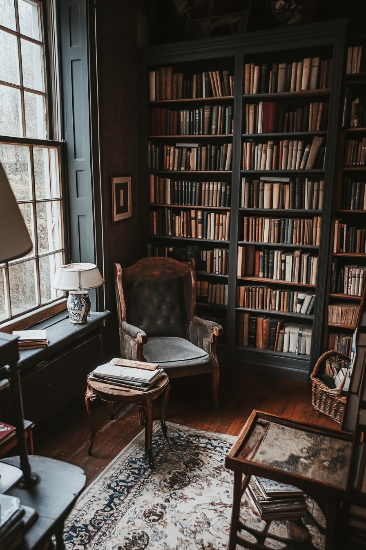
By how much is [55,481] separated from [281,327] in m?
2.77

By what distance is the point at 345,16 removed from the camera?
11.3ft

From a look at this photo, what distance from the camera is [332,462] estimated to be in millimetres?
1851

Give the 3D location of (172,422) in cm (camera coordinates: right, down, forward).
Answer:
(-8, 107, 312)

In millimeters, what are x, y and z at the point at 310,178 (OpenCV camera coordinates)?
(1073, -811, 3633)

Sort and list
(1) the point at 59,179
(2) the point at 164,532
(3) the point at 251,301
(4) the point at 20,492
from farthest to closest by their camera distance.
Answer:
1. (3) the point at 251,301
2. (1) the point at 59,179
3. (2) the point at 164,532
4. (4) the point at 20,492

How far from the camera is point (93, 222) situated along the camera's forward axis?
130 inches

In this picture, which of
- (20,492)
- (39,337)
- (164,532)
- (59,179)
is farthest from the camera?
(59,179)

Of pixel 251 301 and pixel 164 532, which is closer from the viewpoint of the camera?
pixel 164 532

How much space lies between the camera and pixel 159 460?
2.69 metres

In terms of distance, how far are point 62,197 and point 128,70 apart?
1.31 m

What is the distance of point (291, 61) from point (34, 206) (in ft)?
8.04

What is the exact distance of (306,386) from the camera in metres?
3.72

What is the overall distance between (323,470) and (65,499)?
1.07 m

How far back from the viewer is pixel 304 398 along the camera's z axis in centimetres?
351

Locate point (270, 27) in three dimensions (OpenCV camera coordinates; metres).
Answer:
(0.74, -2.08, 3.62)

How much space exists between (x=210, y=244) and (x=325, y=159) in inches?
52.9

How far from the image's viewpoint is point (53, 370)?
2.87m

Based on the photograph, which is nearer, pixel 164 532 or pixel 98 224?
pixel 164 532

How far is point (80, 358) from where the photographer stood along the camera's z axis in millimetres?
3145

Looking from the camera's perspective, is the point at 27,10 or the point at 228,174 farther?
the point at 228,174

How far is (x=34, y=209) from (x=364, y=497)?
100 inches

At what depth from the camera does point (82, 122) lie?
3172 mm
